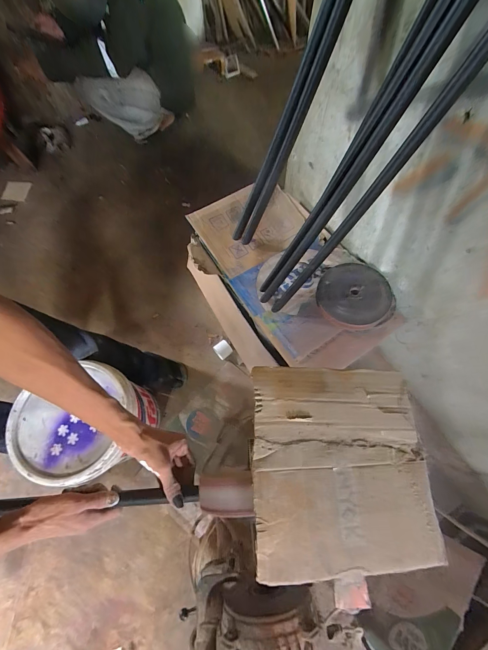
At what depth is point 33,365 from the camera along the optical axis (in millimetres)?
334

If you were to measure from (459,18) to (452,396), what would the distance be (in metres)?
0.84

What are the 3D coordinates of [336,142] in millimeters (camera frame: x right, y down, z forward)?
(255, -501, 768)

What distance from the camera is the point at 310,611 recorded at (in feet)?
1.07

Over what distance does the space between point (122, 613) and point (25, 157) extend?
1986 mm

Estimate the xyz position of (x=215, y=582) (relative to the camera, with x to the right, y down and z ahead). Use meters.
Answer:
(-0.043, 0.390, 0.424)

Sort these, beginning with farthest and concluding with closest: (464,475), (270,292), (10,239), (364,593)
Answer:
(10,239) → (464,475) → (270,292) → (364,593)

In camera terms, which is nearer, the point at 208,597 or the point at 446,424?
the point at 208,597

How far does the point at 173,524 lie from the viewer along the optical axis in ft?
3.08

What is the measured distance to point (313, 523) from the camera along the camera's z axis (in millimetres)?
294

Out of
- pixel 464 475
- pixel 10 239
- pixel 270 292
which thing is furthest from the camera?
pixel 10 239

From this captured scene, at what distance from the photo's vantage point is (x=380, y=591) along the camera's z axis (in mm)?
883

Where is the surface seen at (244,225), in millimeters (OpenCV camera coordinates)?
(3, -317, 894)

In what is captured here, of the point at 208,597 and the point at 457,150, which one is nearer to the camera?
the point at 208,597

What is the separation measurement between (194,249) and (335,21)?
0.58m

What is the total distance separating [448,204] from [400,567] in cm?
63.9

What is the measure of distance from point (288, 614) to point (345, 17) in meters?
0.99

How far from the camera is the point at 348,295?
0.76 metres

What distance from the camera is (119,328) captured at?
4.022 ft

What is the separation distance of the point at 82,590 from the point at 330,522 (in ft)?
3.48

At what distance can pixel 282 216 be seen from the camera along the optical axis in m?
0.98

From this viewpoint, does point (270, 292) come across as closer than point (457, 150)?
No

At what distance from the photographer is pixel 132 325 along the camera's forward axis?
123.5 cm
